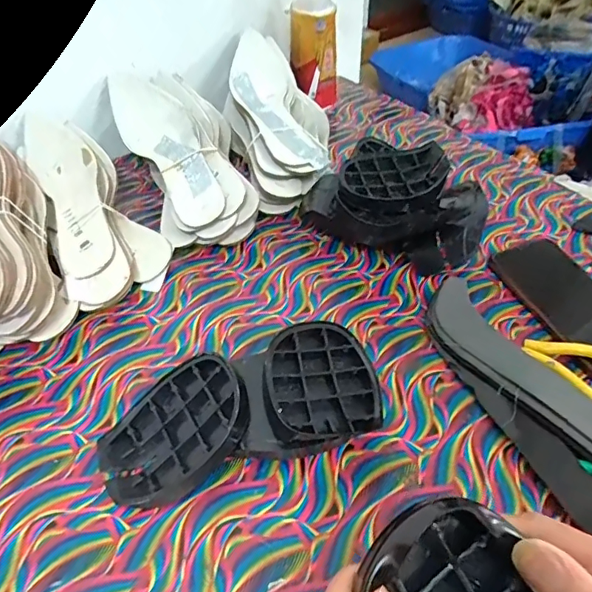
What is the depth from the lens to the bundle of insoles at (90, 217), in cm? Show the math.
Edge pixels: (31, 112), (94, 310)
Physical size across the view ≈ 22.5 cm
Size in the image = √((94 − 31)² + (310 − 112)²) = 208 px
Focal length ≈ 490 px
Distance = focal length × physical size / size in the image = 490 × 22.5 / 208 = 53.0 cm
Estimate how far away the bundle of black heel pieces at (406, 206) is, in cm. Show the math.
Edge pixels: (317, 181), (476, 249)
Physical size across the view ≈ 18.8 cm
Size in the image = √((476 − 317)² + (249 − 181)²) = 173 px
Distance = focal length × physical size / size in the image = 490 × 18.8 / 173 = 53.2 cm
